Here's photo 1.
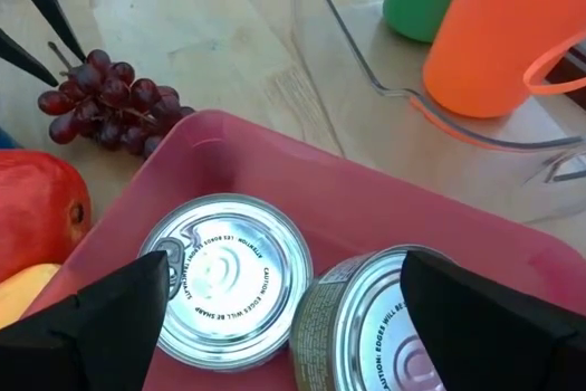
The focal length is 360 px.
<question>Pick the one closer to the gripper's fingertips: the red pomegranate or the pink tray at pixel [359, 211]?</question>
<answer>The pink tray</answer>
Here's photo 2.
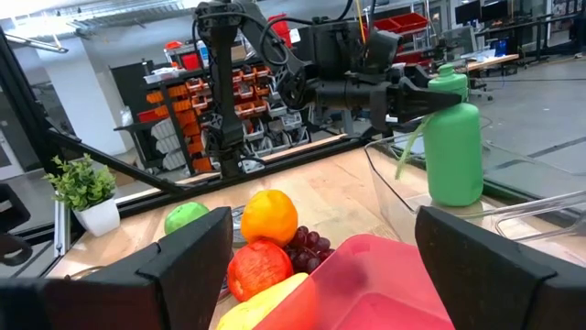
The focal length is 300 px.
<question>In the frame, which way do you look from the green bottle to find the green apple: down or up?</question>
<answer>Down</answer>
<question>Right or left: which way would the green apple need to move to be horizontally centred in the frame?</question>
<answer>Right</answer>
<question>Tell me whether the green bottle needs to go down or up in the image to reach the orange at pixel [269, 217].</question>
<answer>Down</answer>
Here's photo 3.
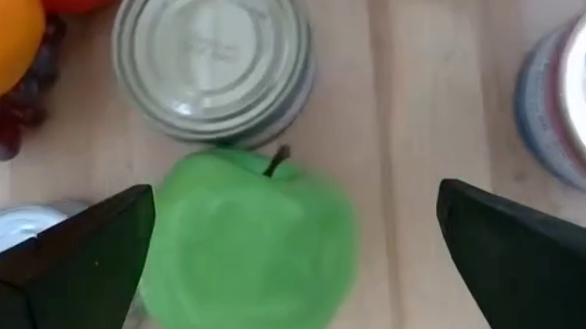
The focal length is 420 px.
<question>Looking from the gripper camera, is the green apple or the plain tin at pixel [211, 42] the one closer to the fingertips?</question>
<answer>The green apple</answer>
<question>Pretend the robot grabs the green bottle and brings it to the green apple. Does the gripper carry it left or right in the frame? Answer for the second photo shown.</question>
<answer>Left</answer>
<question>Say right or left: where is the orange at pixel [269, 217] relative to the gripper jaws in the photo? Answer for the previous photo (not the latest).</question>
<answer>Left</answer>
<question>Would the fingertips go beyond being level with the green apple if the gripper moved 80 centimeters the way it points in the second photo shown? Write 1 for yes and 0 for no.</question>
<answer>1</answer>
